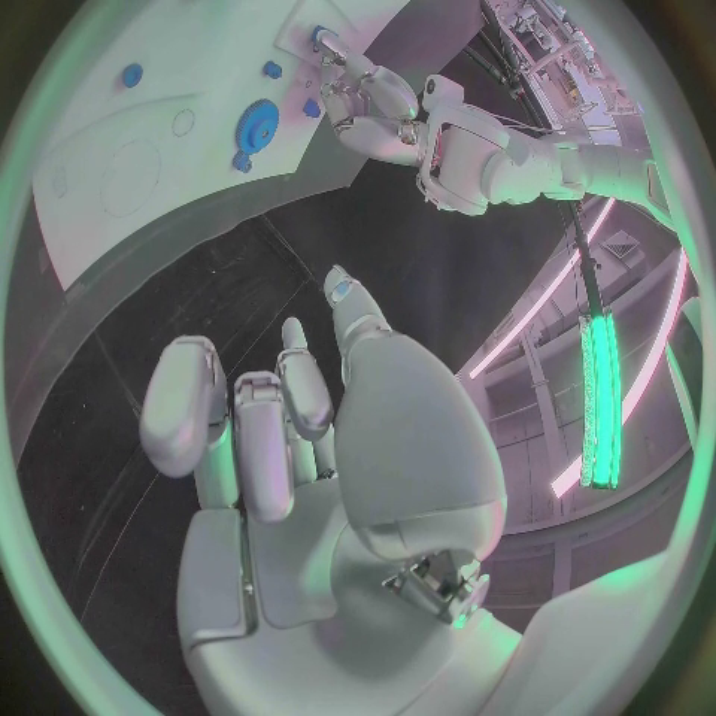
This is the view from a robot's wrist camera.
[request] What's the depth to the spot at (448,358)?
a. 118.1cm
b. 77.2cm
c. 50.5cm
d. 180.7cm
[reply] a. 118.1cm
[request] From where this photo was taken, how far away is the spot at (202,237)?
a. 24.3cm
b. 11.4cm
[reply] a. 24.3cm
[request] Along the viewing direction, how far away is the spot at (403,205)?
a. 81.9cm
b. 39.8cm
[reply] a. 81.9cm
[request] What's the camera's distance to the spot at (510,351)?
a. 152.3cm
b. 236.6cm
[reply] b. 236.6cm
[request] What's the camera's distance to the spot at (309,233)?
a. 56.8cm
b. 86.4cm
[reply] b. 86.4cm
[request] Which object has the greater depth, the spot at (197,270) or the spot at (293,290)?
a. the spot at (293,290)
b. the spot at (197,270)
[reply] a. the spot at (293,290)
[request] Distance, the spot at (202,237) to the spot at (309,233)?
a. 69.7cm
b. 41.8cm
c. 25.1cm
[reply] a. 69.7cm
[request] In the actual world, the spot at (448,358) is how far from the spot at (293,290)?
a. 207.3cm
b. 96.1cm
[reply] b. 96.1cm
